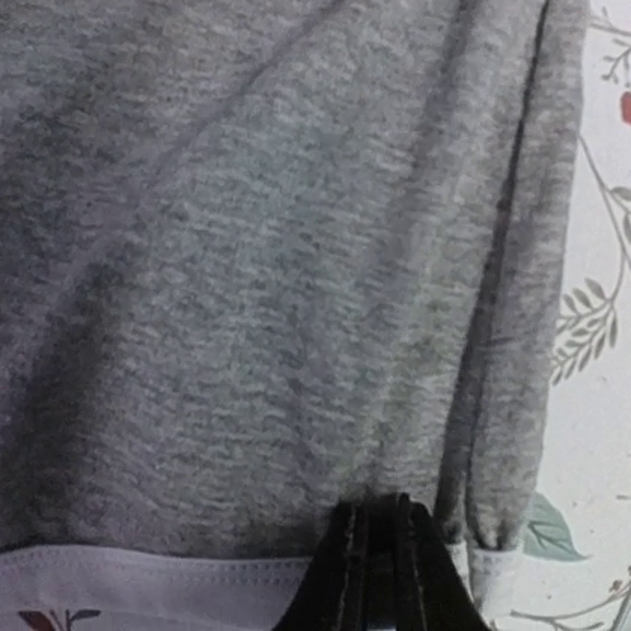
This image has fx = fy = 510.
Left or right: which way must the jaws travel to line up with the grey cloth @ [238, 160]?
Left
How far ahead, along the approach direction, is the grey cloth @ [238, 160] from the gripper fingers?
~2.3 cm
